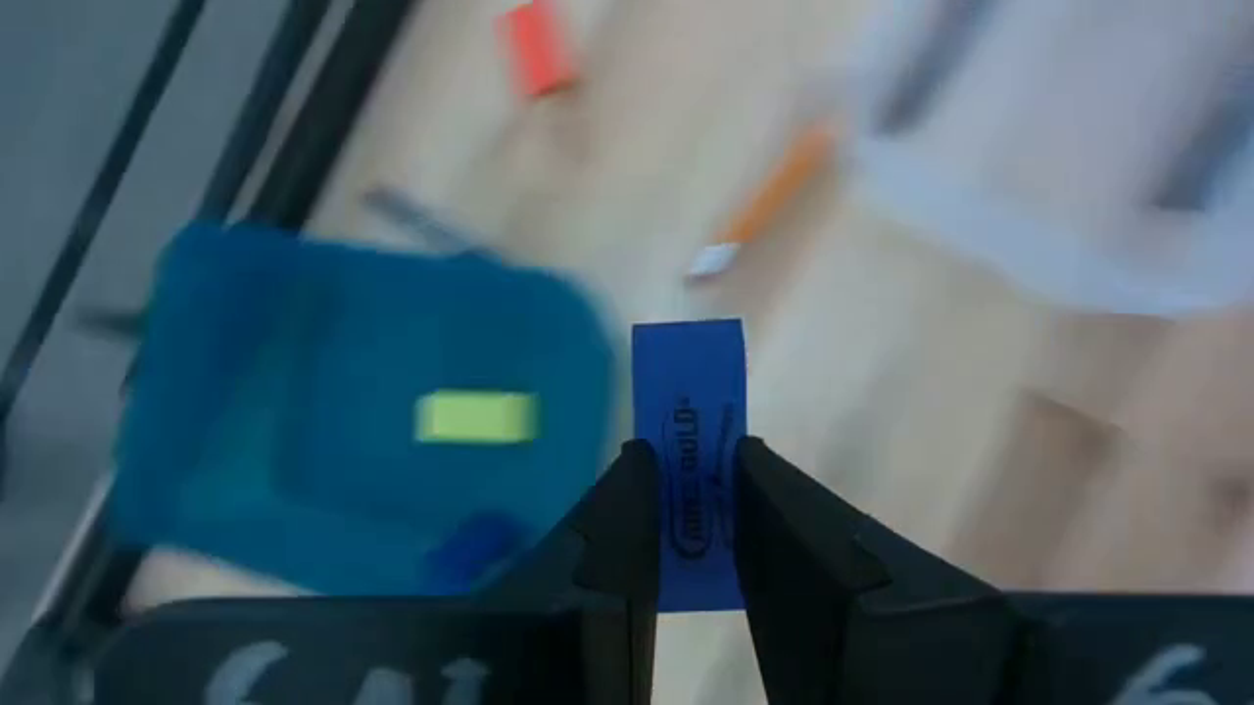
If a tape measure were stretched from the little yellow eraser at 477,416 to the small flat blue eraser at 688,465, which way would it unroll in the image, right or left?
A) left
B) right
B
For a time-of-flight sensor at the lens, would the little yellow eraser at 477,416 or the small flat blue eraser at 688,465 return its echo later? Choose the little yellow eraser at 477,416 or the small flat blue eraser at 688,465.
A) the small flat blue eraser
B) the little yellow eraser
B
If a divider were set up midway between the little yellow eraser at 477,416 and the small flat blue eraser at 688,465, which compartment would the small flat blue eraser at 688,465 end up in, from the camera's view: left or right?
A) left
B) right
B
